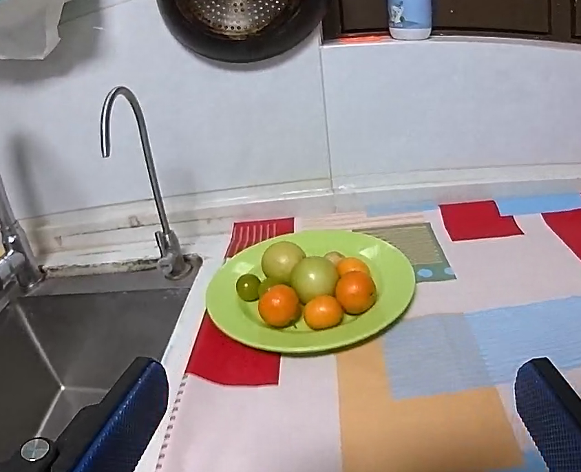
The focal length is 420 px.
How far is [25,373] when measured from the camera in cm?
56.0

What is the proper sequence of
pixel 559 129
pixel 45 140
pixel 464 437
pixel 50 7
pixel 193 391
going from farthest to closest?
pixel 45 140, pixel 559 129, pixel 50 7, pixel 193 391, pixel 464 437

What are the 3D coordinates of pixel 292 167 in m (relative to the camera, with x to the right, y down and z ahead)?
(0.002, -0.097, 0.594)

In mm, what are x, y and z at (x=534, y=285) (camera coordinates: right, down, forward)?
(265, 54, 405)

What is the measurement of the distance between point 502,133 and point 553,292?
0.876 ft

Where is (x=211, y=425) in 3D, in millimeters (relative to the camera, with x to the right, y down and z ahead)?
(-65, 148, 306)

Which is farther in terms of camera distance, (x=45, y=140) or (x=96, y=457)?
(x=45, y=140)

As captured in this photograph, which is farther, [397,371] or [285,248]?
[285,248]

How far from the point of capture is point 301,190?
606 mm

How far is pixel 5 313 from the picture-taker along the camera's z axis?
544 mm

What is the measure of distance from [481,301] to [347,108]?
0.308 m

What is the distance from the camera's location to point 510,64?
19.60 inches

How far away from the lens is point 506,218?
53.5 cm

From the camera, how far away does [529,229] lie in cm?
51.1

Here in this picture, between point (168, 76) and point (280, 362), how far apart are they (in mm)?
407

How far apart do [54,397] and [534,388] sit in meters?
0.746

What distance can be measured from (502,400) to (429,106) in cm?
40.3

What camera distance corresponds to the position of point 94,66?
533 millimetres

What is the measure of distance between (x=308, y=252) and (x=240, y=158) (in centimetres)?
17.5

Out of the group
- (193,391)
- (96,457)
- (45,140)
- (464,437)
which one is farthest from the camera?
(45,140)

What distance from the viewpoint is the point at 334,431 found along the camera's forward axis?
0.956ft

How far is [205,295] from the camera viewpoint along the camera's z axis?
485mm

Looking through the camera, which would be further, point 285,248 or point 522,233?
point 522,233
